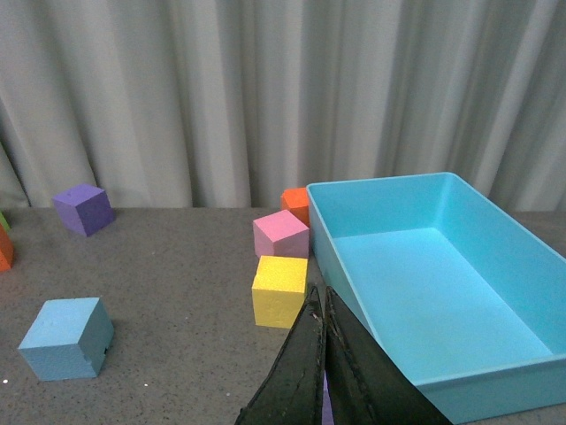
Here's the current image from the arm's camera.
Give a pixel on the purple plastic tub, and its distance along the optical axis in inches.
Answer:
not in the image
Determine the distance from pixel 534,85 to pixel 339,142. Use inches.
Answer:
12.6 inches
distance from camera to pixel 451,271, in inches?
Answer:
19.3 inches
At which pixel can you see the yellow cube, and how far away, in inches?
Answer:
279,290, 14.8 inches
